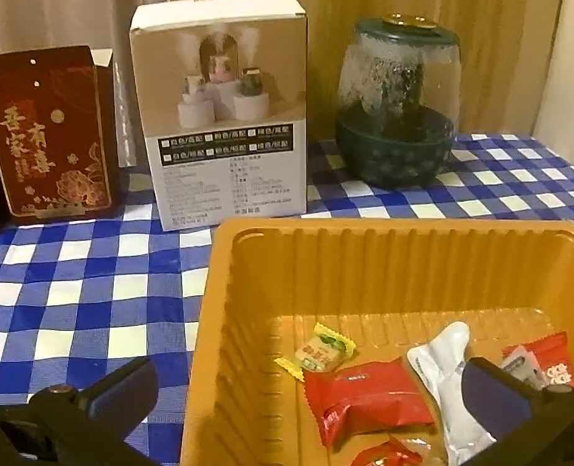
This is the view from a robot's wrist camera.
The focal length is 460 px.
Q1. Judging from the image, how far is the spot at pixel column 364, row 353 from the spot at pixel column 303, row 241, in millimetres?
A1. The distance is about 84 millimetres.

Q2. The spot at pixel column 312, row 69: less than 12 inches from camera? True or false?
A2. False

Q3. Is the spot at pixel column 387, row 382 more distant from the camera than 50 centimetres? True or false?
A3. False

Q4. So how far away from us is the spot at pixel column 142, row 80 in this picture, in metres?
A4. I'd estimate 0.329 metres.

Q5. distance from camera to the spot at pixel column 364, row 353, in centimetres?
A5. Around 29.5 centimetres.

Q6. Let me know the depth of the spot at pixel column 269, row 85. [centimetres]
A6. Its depth is about 35.0 centimetres.

